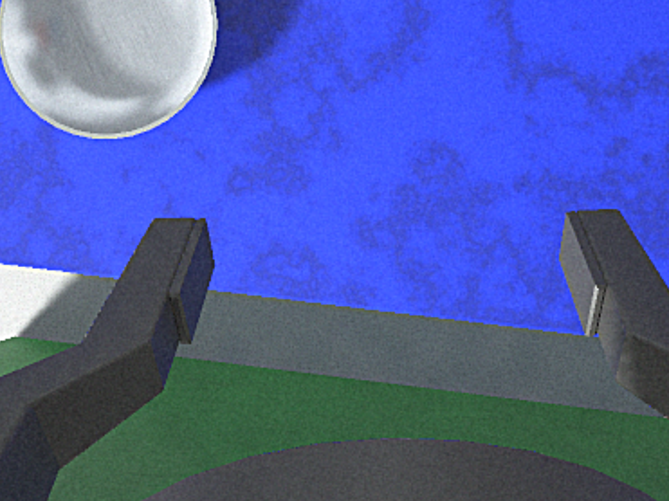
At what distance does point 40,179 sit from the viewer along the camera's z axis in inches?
18.73

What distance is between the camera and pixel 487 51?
0.439 m

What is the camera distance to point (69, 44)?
46.5cm

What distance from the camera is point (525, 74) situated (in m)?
0.437

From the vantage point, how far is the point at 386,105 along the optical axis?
44.8 centimetres

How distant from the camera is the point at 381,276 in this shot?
45.5 centimetres

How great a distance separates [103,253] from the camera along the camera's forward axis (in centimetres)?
47.4
